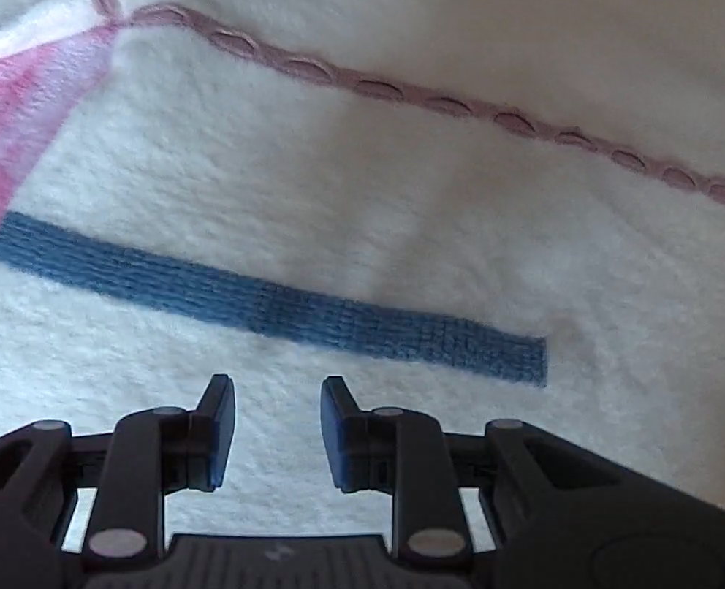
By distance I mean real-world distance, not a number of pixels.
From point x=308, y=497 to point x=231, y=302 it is 3.0 in.
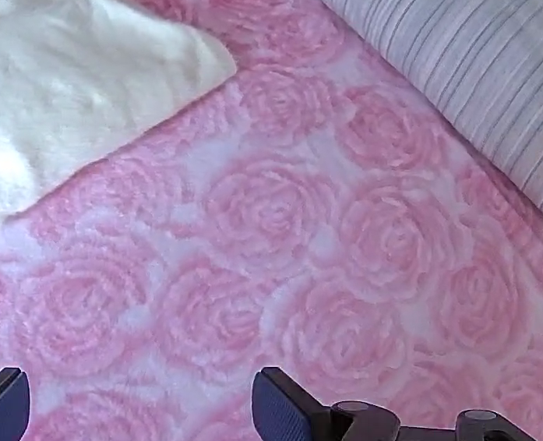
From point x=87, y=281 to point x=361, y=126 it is 13.8 in.
